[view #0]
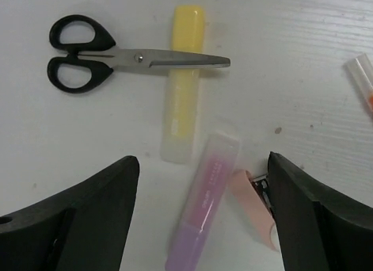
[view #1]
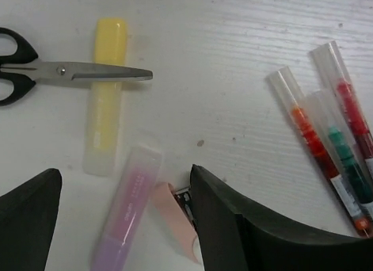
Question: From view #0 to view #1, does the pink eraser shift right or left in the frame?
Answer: left

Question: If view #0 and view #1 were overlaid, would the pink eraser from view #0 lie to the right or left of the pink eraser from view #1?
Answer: right

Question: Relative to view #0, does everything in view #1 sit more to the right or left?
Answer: left

